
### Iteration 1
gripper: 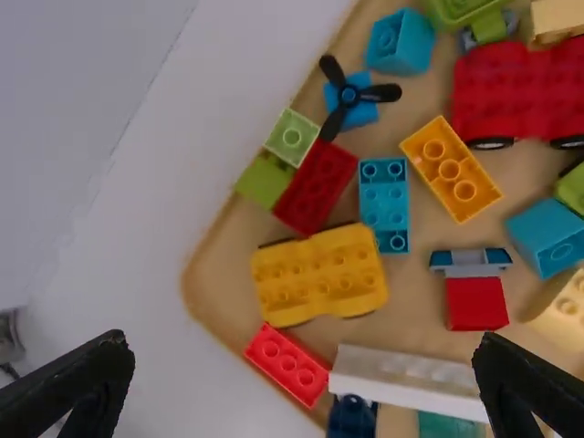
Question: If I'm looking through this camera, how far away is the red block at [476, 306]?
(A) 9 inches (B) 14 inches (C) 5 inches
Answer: (A)


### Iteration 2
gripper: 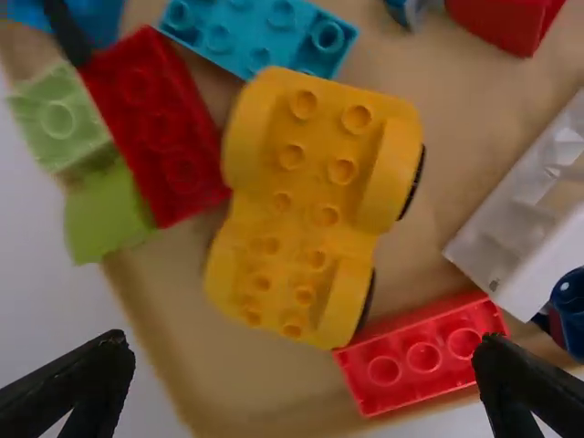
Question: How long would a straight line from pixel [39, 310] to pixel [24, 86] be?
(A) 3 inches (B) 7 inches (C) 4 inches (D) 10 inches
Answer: (C)


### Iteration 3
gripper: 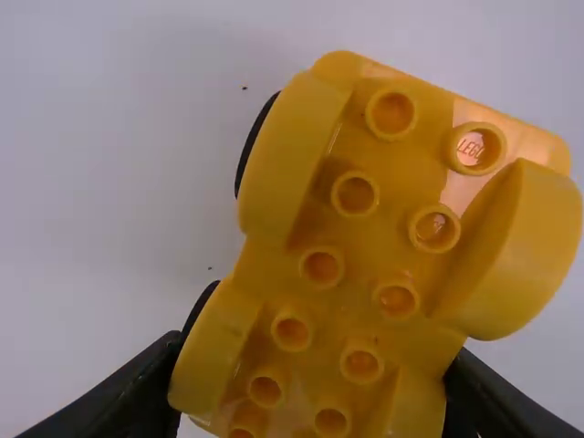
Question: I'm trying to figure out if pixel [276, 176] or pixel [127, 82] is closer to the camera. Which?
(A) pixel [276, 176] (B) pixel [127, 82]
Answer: (A)

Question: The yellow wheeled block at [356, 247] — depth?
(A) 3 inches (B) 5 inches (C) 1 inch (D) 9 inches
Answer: (A)


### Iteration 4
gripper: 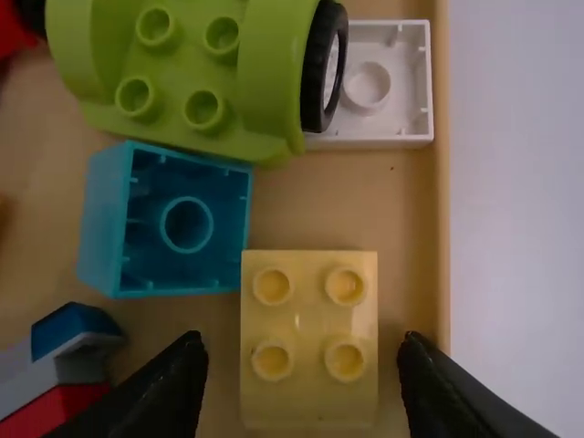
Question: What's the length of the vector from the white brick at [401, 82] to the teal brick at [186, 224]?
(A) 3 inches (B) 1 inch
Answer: (A)

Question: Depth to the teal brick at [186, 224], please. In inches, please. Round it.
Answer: 3 inches.

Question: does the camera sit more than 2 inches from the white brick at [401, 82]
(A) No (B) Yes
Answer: (B)

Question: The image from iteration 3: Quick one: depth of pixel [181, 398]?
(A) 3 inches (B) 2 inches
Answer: (A)

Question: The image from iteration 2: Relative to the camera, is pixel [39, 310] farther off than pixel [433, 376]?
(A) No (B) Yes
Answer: (B)

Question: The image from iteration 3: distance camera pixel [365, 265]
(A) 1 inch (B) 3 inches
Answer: (B)

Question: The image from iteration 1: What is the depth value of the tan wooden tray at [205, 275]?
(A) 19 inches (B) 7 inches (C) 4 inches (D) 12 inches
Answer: (D)

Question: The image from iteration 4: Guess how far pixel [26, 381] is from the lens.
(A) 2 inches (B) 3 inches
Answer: (B)

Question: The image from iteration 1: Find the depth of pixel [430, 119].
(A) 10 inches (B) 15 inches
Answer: (A)

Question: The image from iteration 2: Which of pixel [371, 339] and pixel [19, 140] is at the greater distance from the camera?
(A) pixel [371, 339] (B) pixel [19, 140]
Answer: (B)

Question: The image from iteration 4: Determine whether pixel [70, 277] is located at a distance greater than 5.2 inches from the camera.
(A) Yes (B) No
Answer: (B)

